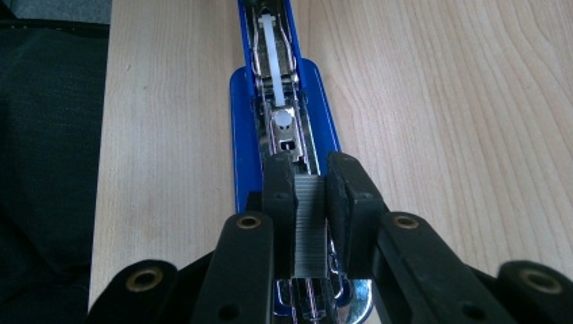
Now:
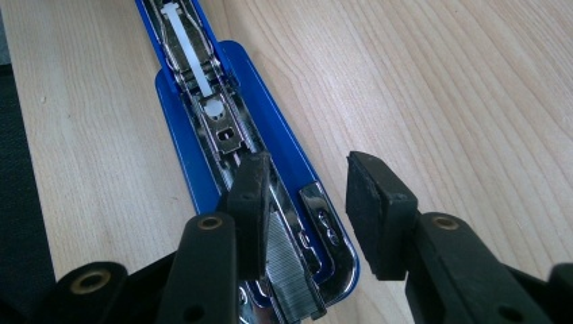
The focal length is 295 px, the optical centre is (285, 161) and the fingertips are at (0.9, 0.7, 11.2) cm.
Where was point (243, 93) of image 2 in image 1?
[309, 111]
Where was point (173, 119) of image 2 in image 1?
[238, 116]
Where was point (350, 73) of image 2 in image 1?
[410, 119]
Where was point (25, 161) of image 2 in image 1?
[93, 123]
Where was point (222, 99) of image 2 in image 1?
[292, 113]
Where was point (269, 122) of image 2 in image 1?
[325, 142]
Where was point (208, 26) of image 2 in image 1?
[297, 42]
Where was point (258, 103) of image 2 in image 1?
[320, 122]
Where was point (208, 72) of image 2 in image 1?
[285, 84]
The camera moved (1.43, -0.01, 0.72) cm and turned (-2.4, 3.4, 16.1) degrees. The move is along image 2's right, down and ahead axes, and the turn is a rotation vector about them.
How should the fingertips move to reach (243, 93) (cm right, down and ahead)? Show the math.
Match in image 1: (309, 111)
Lens distortion: small
Without the rotation = (309, 111) rotated by (2.4, -3.4, -16.1) degrees = (275, 96)
Shift in x = 275 - 243 = 32 px
Pixels from centre = 275 - 285 = -10 px
Depth = (focal length × move right - pixels from centre × move ahead) / shift = (295 × 1.43 - (-10) × 0.72) / 32 = (421.85 - (-7.2)) / 32 = 429.05 / 32 = 13.4 cm
Right of the camera = (x - centre x) × depth / focal length = (243 - 285) × 13.4 / 295 = -1.9 cm
Down from the camera = (y - centre y) × depth / focal length = (93 - 161) × 13.4 / 295 = -3.1 cm
From the fingertips = (right, down, depth) - fingertips = (-1.9, -3.1, 13.4) - (0.9, 0.7, 11.2) = (-2.8, -3.8, 2.2) cm
Between the fingers? no
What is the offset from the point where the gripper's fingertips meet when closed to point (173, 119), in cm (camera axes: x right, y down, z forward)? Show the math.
Match in image 1: (238, 116)
Lens distortion: small
Without the rotation = (238, 116) rotated by (2.4, -3.4, -16.1) degrees = (207, 120)
Shift in x = 207 - 173 = 34 px
Pixels from centre = 207 - 285 = -78 px
Depth = (focal length × move right - pixels from centre × move ahead) / shift = (295 × 1.43 - (-78) × 0.72) / 34 = (421.85 - (-56.16)) / 34 = 478.01 / 34 = 14.1 cm
Right of the camera = (x - centre x) × depth / focal length = (173 - 285) × 14.1 / 295 = -5.4 cm
Down from the camera = (y - centre y) × depth / focal length = (119 - 161) × 14.1 / 295 = -2.0 cm
From the fingertips = (right, down, depth) - fingertips = (-5.4, -2.0, 14.1) - (0.9, 0.7, 11.2) = (-6.3, -2.7, 2.9) cm
Between the fingers? no
